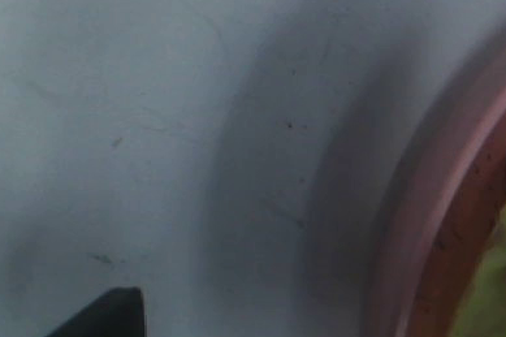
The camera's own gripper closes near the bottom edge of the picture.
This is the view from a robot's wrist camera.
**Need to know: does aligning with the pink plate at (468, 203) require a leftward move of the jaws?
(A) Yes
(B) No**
(B) No

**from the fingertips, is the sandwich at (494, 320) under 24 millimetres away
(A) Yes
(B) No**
(B) No

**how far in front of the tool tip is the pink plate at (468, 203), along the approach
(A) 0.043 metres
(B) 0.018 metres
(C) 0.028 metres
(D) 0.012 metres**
(A) 0.043 metres

